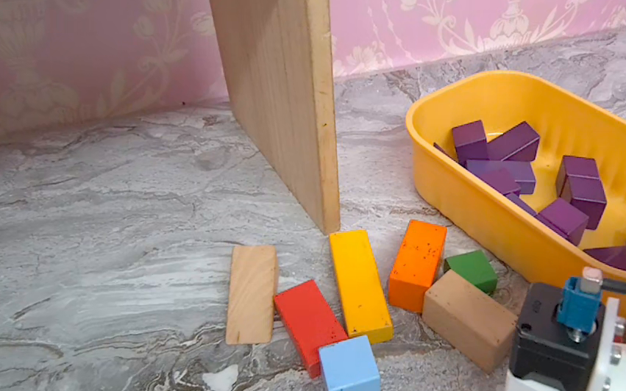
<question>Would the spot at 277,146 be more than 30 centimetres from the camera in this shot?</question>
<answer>yes</answer>
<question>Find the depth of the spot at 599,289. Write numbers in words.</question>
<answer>sixteen centimetres</answer>
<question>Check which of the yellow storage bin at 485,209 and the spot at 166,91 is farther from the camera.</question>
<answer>the spot at 166,91</answer>
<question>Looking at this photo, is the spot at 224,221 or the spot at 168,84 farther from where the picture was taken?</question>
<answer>the spot at 168,84</answer>
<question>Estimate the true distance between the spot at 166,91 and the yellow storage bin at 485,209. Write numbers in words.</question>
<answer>thirty-eight centimetres</answer>
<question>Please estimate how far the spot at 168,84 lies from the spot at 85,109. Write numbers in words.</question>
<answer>eight centimetres</answer>
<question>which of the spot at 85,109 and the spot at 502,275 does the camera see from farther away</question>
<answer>the spot at 85,109</answer>
